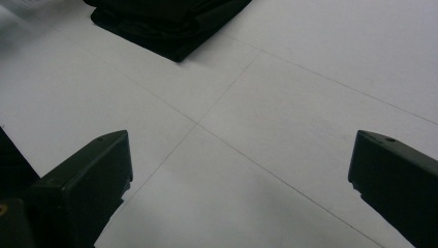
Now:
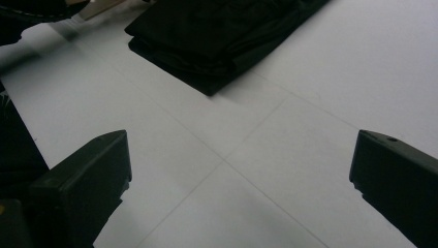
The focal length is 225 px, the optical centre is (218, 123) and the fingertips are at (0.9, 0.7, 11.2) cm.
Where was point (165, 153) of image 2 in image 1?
[138, 124]
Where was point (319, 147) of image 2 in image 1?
[292, 100]
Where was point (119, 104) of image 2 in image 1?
[87, 81]
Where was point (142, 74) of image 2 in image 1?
[108, 48]
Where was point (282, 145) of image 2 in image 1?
[254, 102]
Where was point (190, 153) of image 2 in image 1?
[163, 121]
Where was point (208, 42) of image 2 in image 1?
[173, 6]
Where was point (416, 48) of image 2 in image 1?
out of view
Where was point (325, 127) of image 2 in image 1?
[298, 81]
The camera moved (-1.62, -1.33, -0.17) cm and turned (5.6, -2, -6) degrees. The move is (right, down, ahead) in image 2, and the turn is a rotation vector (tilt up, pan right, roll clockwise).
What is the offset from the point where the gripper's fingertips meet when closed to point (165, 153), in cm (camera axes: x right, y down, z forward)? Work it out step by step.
Same point in image 1: (138, 124)
Lens distortion: small
With the camera's turn undone = (138, 124) rotated by (-5.6, 2, 6) degrees = (146, 138)
Disparity in x = 146 - 165 = -19 px
Pixels from centre = 146 - 218 = -72 px
Depth = (focal length × move right - pixels from centre × move ahead) / disparity = (225 × (-1.62) - (-72) × (-0.17)) / (-19) = (-364.5 - 12.24) / (-19) = -376.74 / (-19) = 19.8 cm
Right of the camera = (x - centre x) × depth / focal length = (165 - 218) × 19.8 / 225 = -4.7 cm
Down from the camera = (y - centre y) × depth / focal length = (153 - 123) × 19.8 / 225 = 2.6 cm
Offset = (right, down, depth) - fingertips = (-4.7, 2.6, 19.8) - (0.9, 0.7, 11.2) = (-5.6, 1.9, 8.6) cm
Would the fingertips close on that exact spot? no
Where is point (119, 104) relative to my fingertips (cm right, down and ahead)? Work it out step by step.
Same point in image 1: (87, 81)
Lens distortion: small
With the camera's turn undone = (87, 81) rotated by (-5.6, 2, 6) degrees = (103, 91)
Disparity in x = 103 - 119 = -16 px
Pixels from centre = 103 - 218 = -115 px
Depth = (focal length × move right - pixels from centre × move ahead) / disparity = (225 × (-1.62) - (-115) × (-0.17)) / (-16) = (-364.5 - 19.55) / (-16) = -384.05 / (-16) = 24.0 cm
Right of the camera = (x - centre x) × depth / focal length = (119 - 218) × 24.0 / 225 = -10.6 cm
Down from the camera = (y - centre y) × depth / focal length = (104 - 123) × 24.0 / 225 = -2.0 cm
Offset = (right, down, depth) - fingertips = (-10.6, -2.0, 24.0) - (0.9, 0.7, 11.2) = (-11.5, -2.7, 12.8) cm
Would the fingertips close on that exact spot? no
